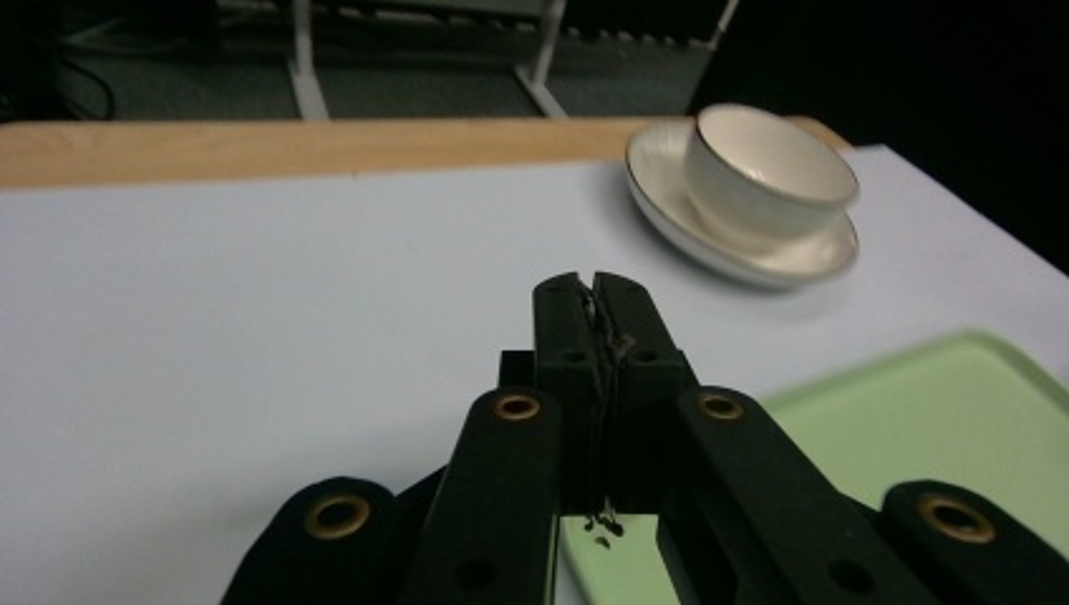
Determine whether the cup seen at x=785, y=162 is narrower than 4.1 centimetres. no
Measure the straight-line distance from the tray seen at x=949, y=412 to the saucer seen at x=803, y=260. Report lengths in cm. approx. 12.8 centimetres
